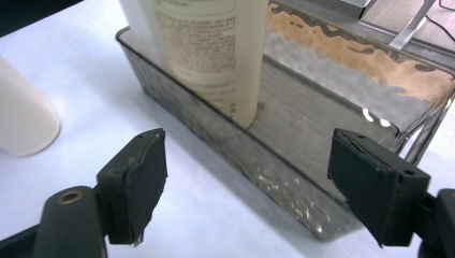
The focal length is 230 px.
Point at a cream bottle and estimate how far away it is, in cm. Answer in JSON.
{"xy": [213, 29], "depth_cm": 13.6}
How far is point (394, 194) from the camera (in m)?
0.065
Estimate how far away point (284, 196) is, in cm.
17.8
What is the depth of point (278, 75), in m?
0.291
